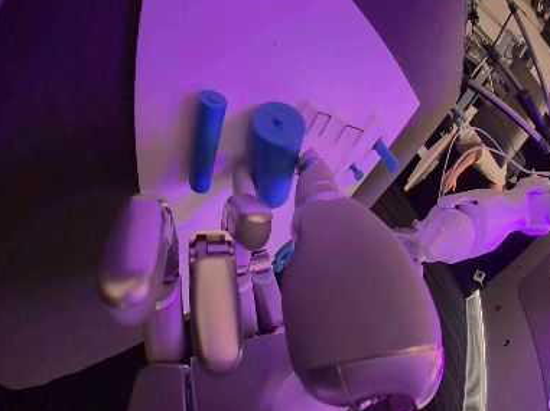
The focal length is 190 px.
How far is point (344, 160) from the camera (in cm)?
23.4
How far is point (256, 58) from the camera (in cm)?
8.8
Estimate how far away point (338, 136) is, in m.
0.16
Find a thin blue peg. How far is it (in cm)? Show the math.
Position in the image: (208, 139)
Edge pixels: (200, 193), (213, 91)
Apparent span = √((213 − 200)² + (193 − 91)²) = 103 px
True span ≈ 5.0 cm
Distance from the camera = focal length × true span / apparent span = 190 × 5.0 / 103 = 9.2 cm
